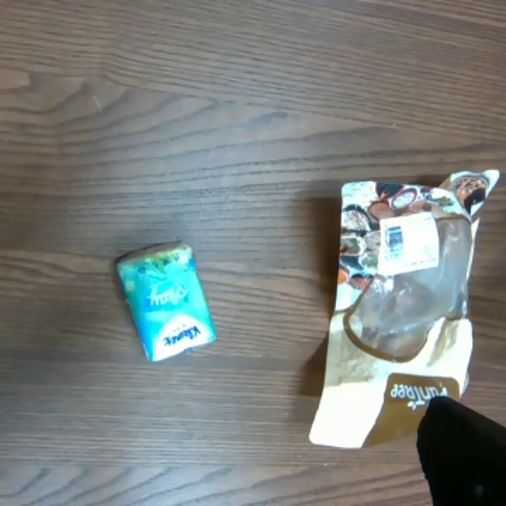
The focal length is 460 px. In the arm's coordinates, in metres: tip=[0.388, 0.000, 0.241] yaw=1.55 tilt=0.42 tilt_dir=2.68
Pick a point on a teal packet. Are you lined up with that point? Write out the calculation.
Teal packet: pixel (159, 276)
Spot straight below the gripper: (138, 280)
Error right in the picture ≈ 0.014 m
Error up in the picture ≈ 0.003 m
Picture right, in the arm's axes = (cos(yaw), sin(yaw)) = (cos(1.55), sin(1.55)) = (0.021, 1.000)
Picture up, in the arm's axes = (-sin(yaw), cos(yaw)) = (-1.000, 0.021)
Move = error right × picture right + error up × picture up = 0.014 × (0.021, 1.000) + 0.003 × (-1.000, 0.021) = (-0.003, 0.014) m
Goal = tip + move = (0.388, 0.000) + (-0.003, 0.014) = (0.385, 0.014) m
Length of the move = √((-0.003)² + 0.014²) = 0.014 m
Lined up (within 0.02 m)? 0.014 < 0.02, so yes
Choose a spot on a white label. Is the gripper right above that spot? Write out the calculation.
White label: pixel (409, 246)
Spot straight below the gripper: (138, 280)
Error right in the picture ≈ 0.184 m
Error up in the picture ≈ 0.025 m
Picture right, in the arm's axes = (cos(yaw), sin(yaw)) = (cos(1.55), sin(1.55)) = (0.021, 1.000)
Picture up, in the arm's axes = (-sin(yaw), cos(yaw)) = (-1.000, 0.021)
Move = error right × picture right + error up × picture up = 0.184 × (0.021, 1.000) + 0.025 × (-1.000, 0.021) = (-0.021, 0.185) m
Goal = tip + move = (0.388, 0.000) + (-0.021, 0.185) = (0.367, 0.185) m
Length of the move = √((-0.021)² + 0.185²) = 0.186 m
Lined up (within 0.02 m)? 0.186 ≥ 0.02, so no
